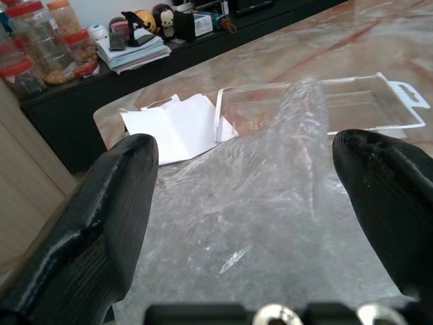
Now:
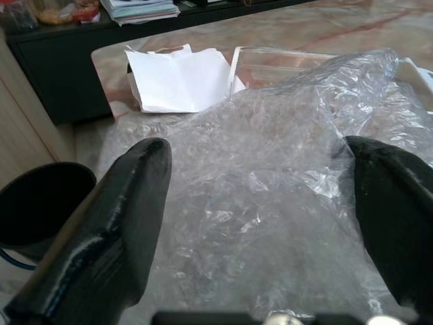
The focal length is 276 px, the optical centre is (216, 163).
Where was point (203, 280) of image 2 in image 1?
out of view
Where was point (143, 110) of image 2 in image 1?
hidden
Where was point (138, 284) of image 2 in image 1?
on the gripper
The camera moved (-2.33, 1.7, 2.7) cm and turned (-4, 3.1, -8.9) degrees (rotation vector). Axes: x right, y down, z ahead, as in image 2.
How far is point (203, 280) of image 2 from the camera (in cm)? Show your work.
Same point in image 1: out of view, so can't triangulate
Estimated depth: about 9.5 cm
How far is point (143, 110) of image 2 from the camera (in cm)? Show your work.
Same point in image 1: hidden, so can't triangulate
Estimated depth: about 25.2 cm
